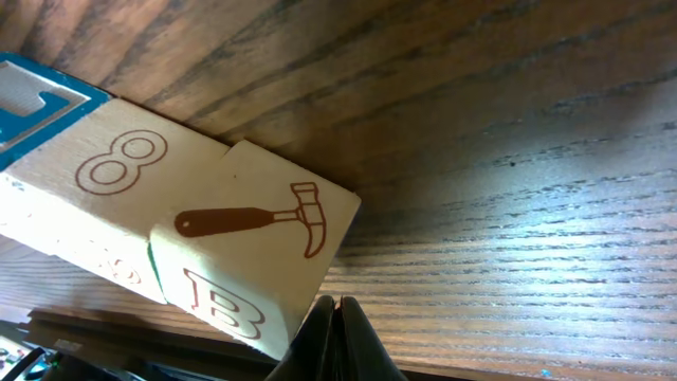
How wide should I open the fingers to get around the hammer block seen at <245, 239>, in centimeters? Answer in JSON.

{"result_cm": 3.2}

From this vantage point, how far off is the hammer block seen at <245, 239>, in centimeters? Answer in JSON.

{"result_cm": 6.5}

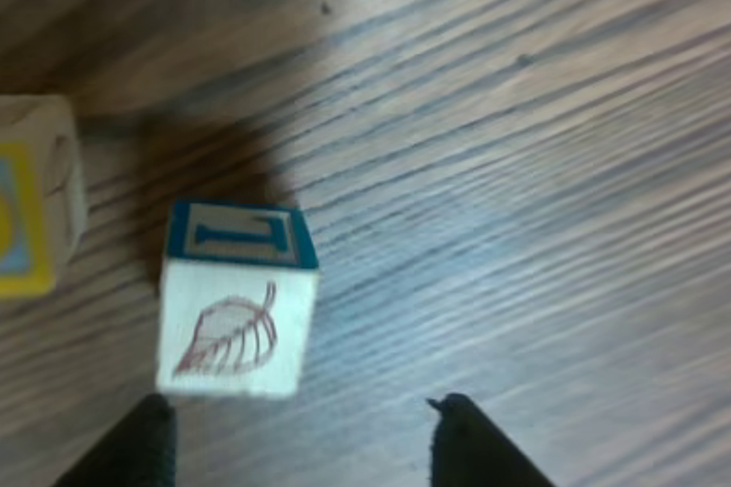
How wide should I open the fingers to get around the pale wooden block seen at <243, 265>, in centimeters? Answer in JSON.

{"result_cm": 2.7}

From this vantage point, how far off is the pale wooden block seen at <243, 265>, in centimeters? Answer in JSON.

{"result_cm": 11.0}

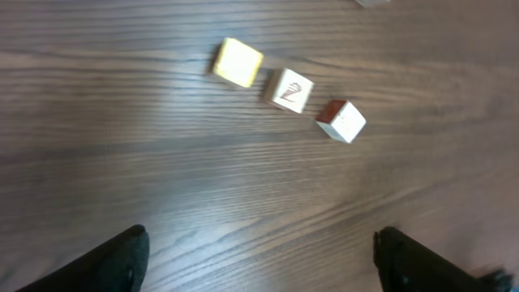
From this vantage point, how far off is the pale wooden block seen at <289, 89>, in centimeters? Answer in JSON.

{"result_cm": 22.7}

